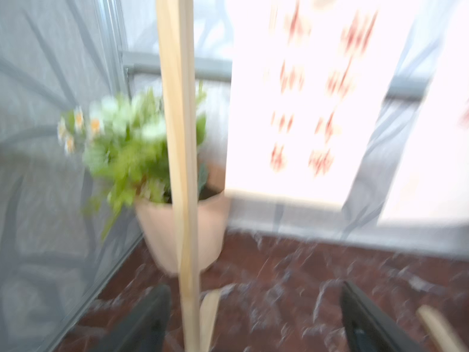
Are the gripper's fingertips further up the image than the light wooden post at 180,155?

No.

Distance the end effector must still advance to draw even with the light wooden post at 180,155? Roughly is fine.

Approximately 3in.

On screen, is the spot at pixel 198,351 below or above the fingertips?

The spot at pixel 198,351 appears below the fingertips in the image.

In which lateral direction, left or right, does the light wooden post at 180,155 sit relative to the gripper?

Should be left.

